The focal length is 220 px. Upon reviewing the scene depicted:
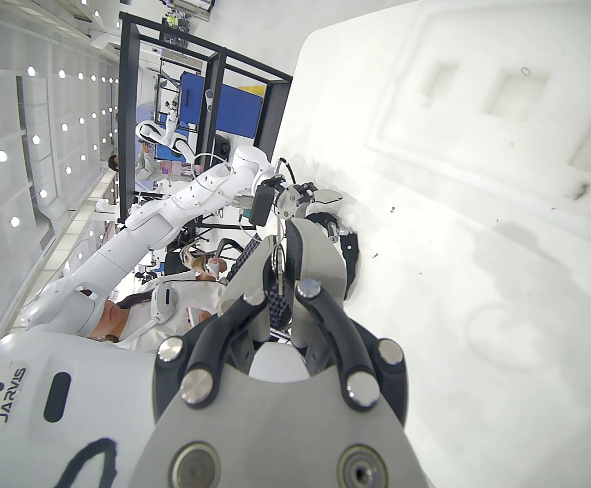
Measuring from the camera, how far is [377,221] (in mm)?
375

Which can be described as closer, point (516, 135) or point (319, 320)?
point (319, 320)

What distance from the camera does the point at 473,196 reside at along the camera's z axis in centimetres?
25.5

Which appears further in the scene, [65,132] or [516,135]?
[65,132]

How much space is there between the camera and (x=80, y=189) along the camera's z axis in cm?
482.7

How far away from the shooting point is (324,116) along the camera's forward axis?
1.634 ft

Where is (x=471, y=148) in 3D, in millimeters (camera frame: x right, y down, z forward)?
(206, -94, 232)

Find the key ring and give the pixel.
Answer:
(277, 259)

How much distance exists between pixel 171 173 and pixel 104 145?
19.222ft

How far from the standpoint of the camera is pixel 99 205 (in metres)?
4.716

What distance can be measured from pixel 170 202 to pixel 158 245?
4.70 inches

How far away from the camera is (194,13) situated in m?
3.951

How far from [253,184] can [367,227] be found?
0.846 feet

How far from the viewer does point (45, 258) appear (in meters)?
3.983

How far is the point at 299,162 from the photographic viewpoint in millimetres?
588

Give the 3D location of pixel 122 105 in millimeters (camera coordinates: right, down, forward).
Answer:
(-651, -502, 839)

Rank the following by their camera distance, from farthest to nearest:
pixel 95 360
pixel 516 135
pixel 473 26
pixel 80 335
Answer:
1. pixel 80 335
2. pixel 95 360
3. pixel 473 26
4. pixel 516 135

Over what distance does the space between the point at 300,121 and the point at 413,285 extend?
488 mm
